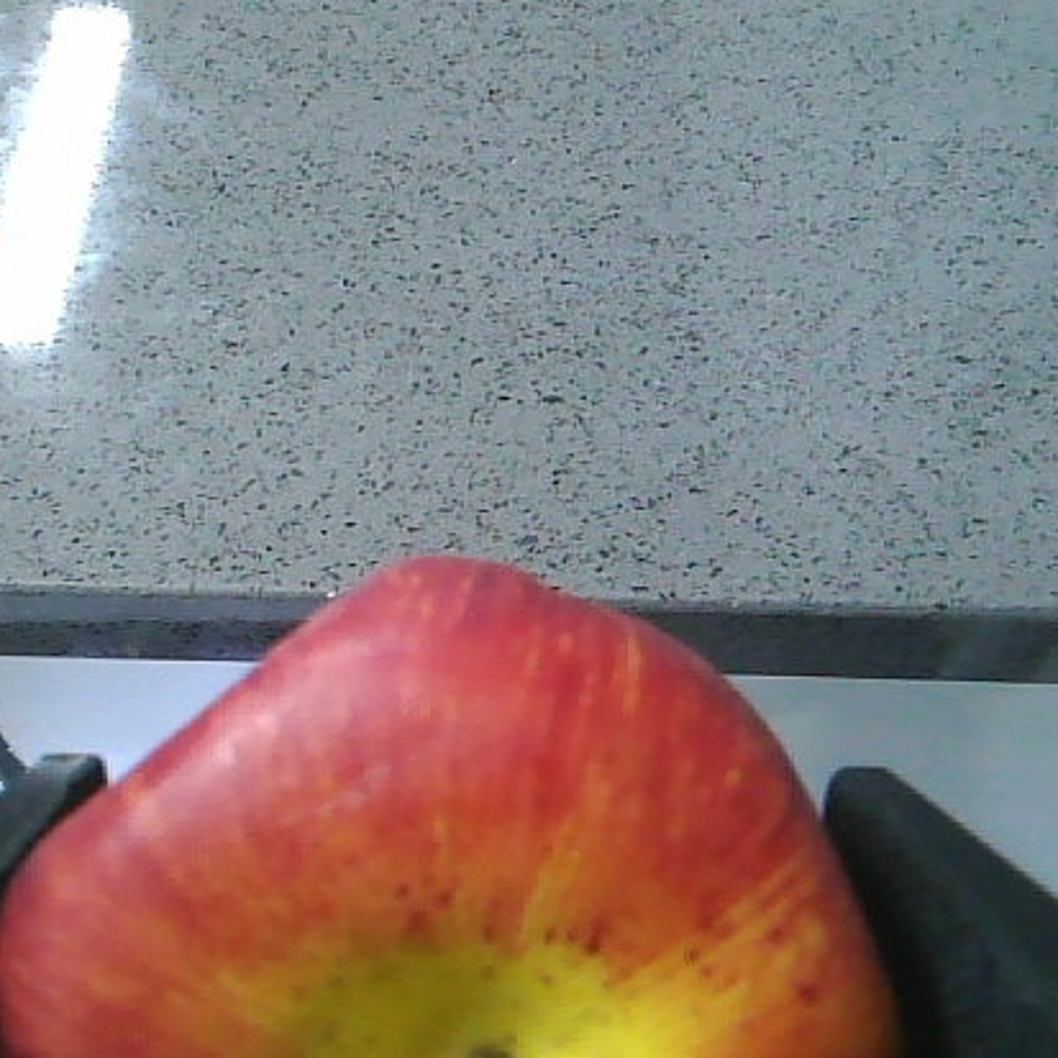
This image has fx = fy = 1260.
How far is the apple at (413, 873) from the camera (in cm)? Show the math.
True size ~ 5.8 cm
Edge pixels: (19, 873), (841, 873)
Size in pixels = 841 - 19 = 822 px
Distance from the camera = focal length * true size / size in pixels = 1260 * 5.8 / 822 = 8.9 cm
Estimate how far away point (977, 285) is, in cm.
38.7
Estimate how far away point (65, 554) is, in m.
0.331
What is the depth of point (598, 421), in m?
0.357
